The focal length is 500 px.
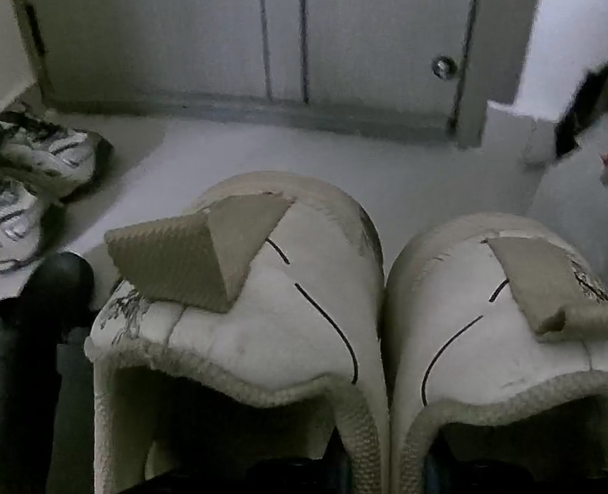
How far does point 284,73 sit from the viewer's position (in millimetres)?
684

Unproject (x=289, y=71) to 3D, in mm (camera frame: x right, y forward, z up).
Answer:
(-27, 680, 244)

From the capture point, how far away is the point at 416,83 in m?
0.64

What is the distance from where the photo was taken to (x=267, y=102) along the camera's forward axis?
2.333ft

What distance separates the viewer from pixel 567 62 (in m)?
0.52

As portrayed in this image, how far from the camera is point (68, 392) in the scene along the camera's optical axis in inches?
14.35

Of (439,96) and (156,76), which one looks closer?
(439,96)

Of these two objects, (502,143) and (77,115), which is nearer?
(502,143)

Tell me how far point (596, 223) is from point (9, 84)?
0.88 metres

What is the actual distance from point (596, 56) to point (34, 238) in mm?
691

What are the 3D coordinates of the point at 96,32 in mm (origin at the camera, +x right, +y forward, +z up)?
(-336, 710, 346)

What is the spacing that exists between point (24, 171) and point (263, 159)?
322mm

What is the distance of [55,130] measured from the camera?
2.072ft

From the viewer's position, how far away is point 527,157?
1.962 feet

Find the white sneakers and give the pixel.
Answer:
(369, 327)

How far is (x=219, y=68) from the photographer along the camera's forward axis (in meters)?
0.71

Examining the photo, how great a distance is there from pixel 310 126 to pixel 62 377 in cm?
45.4

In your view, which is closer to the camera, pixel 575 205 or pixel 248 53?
pixel 575 205
